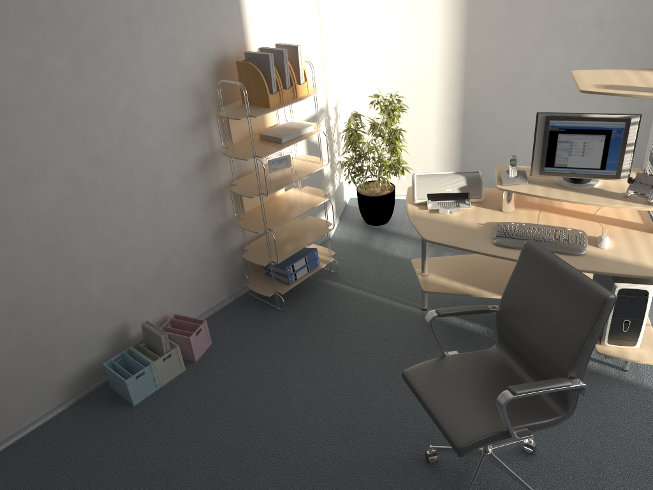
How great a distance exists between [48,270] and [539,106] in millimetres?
3814

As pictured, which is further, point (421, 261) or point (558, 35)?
point (558, 35)

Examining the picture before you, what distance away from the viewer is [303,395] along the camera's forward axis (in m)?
3.22

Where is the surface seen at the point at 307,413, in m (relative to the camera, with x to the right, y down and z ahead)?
(-0.11, 0.92, 3.10)

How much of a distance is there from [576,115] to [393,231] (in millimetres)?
1979

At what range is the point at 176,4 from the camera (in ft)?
10.3

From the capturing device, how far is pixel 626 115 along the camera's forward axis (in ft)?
9.77

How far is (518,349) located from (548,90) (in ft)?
9.22

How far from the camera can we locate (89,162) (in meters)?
3.01

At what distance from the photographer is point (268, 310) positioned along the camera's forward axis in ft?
13.0

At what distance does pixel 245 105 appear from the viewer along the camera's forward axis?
3240mm

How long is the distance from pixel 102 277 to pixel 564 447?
2629mm

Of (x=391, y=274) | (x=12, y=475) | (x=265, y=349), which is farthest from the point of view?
(x=391, y=274)

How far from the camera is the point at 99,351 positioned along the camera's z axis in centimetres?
338

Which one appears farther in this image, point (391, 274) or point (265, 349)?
point (391, 274)

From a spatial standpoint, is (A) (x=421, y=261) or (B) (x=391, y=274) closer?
(A) (x=421, y=261)

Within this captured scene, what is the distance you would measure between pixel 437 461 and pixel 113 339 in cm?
202

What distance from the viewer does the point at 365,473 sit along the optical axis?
2737 millimetres

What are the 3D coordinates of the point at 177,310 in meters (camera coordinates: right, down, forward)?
(-0.99, 0.43, 3.76)

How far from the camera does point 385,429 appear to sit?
296 centimetres

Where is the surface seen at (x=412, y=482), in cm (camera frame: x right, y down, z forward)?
(40, 112, 267)

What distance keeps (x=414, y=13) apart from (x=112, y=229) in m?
2.89

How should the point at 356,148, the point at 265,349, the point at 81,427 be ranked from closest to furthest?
the point at 81,427
the point at 265,349
the point at 356,148
